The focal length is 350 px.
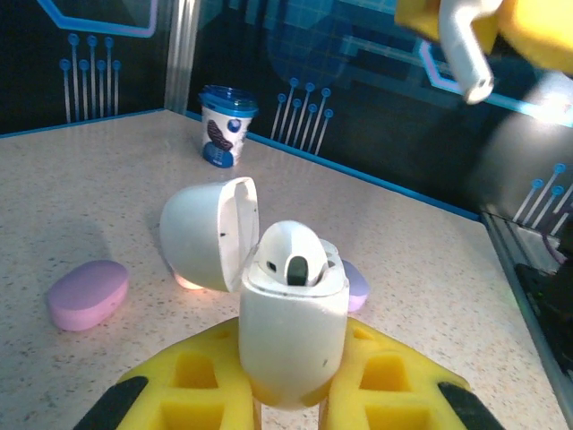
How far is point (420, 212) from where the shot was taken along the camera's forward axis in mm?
615

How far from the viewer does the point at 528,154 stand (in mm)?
645

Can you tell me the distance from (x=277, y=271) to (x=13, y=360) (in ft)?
0.805

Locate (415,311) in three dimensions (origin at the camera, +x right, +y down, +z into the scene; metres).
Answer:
(0.135, 0.101, 0.363)

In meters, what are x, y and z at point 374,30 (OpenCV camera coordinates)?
(0.167, -0.348, 0.656)

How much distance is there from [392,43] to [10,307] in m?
0.690

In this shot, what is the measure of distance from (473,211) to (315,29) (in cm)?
49.0

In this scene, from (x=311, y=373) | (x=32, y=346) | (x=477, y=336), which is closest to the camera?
(x=311, y=373)

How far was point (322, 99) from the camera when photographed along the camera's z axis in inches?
28.92

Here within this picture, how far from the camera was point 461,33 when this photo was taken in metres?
0.074

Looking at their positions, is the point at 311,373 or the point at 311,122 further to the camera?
the point at 311,122

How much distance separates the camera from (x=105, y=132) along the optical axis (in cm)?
58.1

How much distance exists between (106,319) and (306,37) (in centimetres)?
64.4

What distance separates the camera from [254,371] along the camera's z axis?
61 mm

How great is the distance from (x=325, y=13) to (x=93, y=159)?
1.651ft

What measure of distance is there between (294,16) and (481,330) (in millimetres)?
642

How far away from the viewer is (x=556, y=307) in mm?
407

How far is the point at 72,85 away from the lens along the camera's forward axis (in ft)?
1.923

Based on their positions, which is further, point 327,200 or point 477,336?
point 327,200

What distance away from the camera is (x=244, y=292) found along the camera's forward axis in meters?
0.061

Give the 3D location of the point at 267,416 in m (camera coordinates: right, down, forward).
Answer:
(-0.013, 0.132, 0.227)

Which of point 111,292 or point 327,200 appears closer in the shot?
point 111,292

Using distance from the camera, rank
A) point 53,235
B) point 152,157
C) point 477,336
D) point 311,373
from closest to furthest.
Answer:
point 311,373 → point 53,235 → point 477,336 → point 152,157
